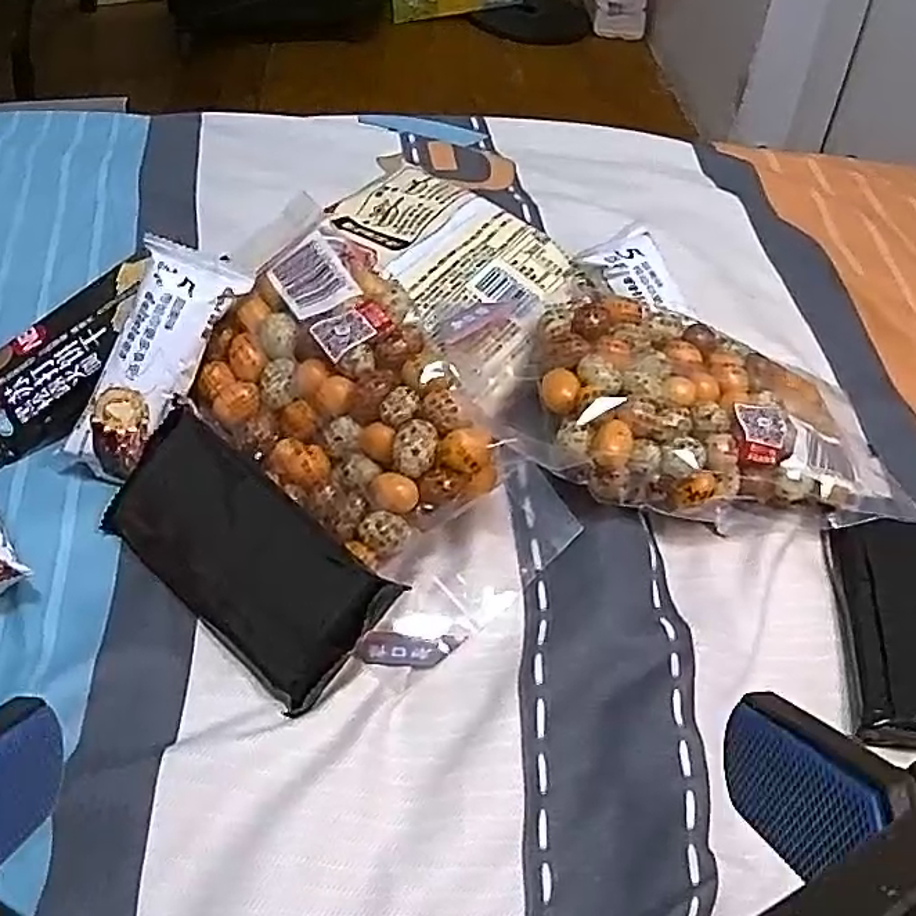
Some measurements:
If this photo were flipped top-to-bottom, would the flat black pack appear to the right or left of the black strip? Return JSON. Answer: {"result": "left"}
From the camera's viewpoint, would 'go left of the black strip' be a good hint for finding the black bar? Return JSON. Answer: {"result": "yes"}
In a horizontally flipped, selfie-style version of this photo, is the flat black pack on the right or left? Return JSON. Answer: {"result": "right"}
Suppose the black bar gets flicked horizontally so it leaves the picture as soon as possible. Does it go right or left? Return JSON. Answer: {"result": "left"}
